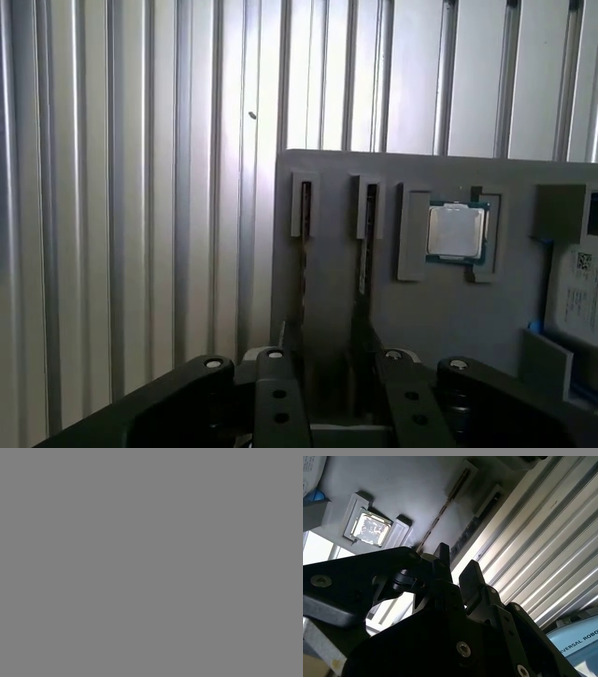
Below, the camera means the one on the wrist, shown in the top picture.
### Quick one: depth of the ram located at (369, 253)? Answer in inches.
9

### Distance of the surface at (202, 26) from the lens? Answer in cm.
22

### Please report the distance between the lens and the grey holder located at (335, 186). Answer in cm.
22

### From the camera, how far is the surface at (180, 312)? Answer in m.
0.23

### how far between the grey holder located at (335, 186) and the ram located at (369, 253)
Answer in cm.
4

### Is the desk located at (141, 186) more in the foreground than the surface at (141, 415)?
no

